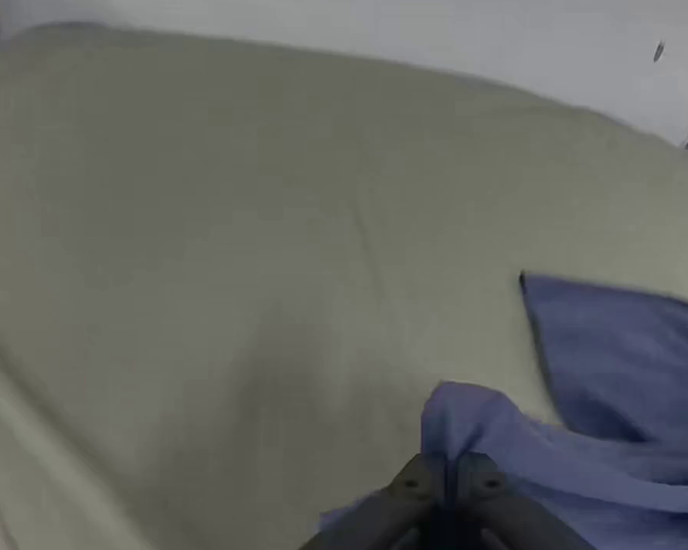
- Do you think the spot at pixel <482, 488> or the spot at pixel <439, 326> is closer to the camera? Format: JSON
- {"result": "spot at pixel <482, 488>"}
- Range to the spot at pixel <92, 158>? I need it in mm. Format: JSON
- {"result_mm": 410}
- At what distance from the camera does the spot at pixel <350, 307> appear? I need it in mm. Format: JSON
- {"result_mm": 319}
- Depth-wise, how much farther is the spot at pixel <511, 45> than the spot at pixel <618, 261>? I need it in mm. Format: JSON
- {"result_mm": 369}
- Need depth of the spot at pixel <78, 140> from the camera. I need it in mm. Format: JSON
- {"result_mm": 433}
